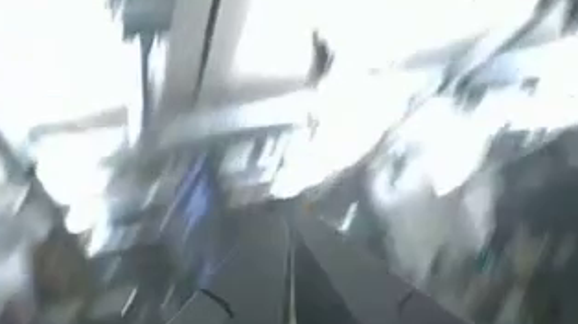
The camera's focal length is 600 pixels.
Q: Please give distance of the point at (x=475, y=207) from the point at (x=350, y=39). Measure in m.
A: 1.27 meters
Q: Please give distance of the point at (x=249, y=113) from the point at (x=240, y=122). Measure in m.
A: 0.08 meters
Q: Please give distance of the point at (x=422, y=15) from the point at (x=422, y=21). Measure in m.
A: 0.04 meters
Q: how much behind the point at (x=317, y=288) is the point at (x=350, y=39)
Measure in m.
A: 3.24 meters
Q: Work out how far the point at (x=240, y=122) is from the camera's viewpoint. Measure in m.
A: 3.74 meters
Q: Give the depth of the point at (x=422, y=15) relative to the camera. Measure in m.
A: 3.27 meters
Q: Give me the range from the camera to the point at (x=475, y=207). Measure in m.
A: 3.68 meters
